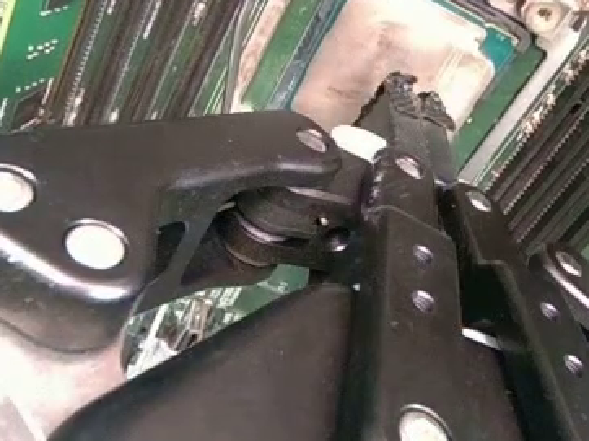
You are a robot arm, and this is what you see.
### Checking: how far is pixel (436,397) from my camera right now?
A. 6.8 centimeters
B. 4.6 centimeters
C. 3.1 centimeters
A.

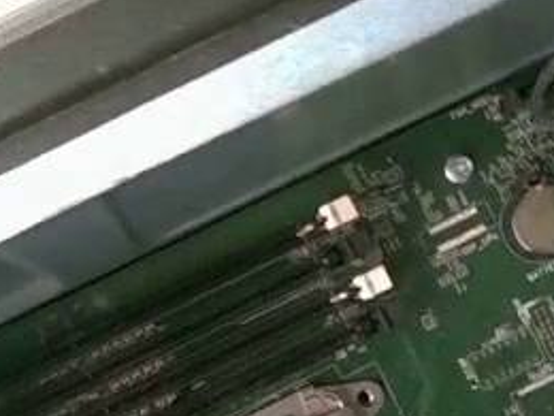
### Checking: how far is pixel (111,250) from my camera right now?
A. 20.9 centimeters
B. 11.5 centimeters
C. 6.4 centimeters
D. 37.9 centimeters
A.

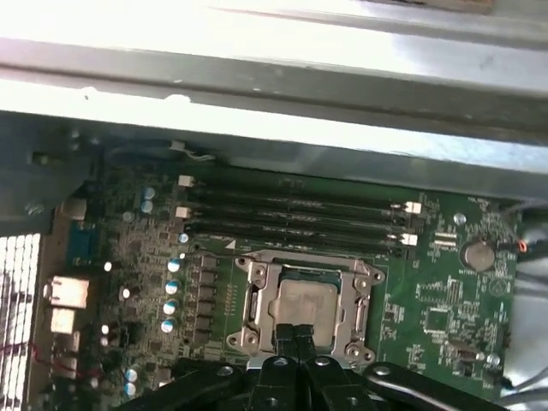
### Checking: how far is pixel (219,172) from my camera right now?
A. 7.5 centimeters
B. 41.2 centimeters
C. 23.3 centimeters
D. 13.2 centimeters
C.

